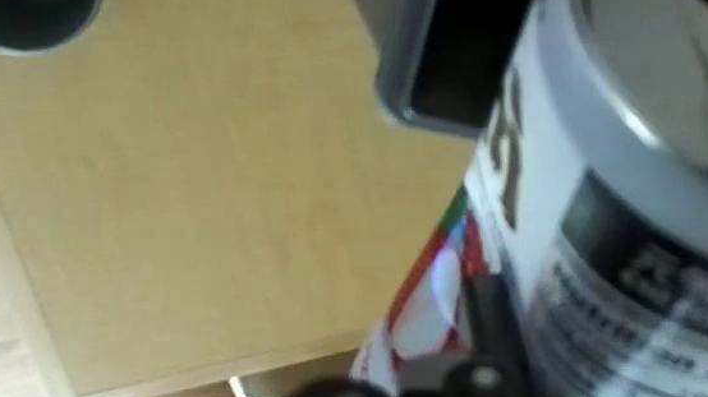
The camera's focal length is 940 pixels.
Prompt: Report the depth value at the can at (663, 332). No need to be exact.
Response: Roughly 0.11 metres

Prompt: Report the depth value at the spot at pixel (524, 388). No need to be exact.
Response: Roughly 0.12 metres

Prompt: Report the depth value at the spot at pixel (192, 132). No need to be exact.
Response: Roughly 0.65 metres

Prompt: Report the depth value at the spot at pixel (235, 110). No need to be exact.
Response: Roughly 0.65 metres

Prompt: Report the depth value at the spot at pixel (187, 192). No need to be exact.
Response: Roughly 0.67 metres

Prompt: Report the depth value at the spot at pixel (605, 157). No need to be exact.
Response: Roughly 0.10 metres

